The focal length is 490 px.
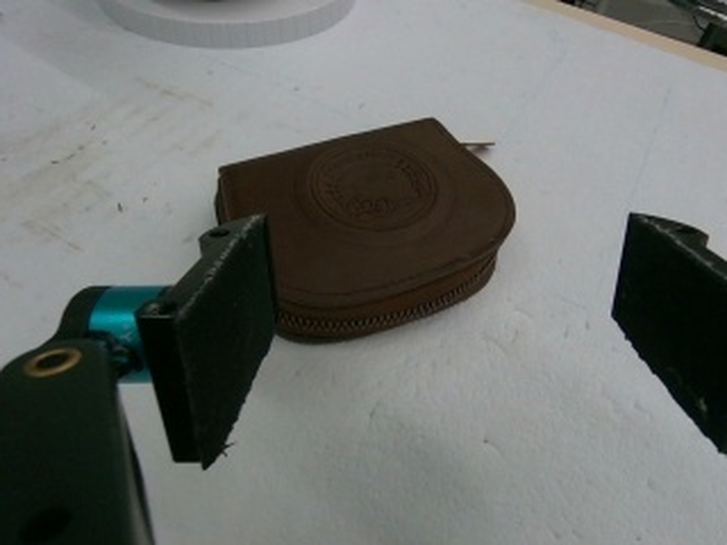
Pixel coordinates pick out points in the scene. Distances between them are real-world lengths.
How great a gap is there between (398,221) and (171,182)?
4.24 inches

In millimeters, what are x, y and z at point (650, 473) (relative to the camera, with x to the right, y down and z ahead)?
(93, 65, 152)

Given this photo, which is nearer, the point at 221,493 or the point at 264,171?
the point at 221,493

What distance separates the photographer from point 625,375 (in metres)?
0.17

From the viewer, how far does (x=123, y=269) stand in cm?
19.4

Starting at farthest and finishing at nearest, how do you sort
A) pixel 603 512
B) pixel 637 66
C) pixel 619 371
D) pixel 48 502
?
pixel 637 66, pixel 619 371, pixel 603 512, pixel 48 502

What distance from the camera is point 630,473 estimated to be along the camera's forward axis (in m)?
0.15

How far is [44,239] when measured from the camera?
0.660 ft

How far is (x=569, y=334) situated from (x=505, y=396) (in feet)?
0.13

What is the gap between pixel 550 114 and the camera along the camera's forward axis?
0.27m

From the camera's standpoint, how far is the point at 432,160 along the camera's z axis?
0.20 meters

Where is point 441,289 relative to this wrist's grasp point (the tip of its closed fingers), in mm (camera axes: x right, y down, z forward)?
(9, -3, 62)

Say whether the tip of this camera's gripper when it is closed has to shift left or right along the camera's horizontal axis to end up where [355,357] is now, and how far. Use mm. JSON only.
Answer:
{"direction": "left", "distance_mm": 21}

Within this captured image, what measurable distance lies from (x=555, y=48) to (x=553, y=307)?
21.5 centimetres

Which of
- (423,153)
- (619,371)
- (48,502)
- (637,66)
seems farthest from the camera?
(637,66)

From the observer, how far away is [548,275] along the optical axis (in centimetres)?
20.0

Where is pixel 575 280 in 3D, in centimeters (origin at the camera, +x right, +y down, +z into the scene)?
(8.9, 0.3, 19.9)

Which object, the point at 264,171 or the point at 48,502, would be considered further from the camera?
the point at 264,171

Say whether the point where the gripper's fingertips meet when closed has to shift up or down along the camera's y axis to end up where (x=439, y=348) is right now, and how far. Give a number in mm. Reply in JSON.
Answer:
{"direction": "down", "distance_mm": 19}

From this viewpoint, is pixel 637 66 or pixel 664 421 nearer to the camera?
pixel 664 421

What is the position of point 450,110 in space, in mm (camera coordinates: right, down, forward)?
(49, -89, 268)

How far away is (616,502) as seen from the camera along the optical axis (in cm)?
14.6

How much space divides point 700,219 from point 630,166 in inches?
1.72

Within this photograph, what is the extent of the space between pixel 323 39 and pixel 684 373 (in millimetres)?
289

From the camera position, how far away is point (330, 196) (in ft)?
0.61

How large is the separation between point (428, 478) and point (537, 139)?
186 millimetres

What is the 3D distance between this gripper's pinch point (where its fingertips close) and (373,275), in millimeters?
57
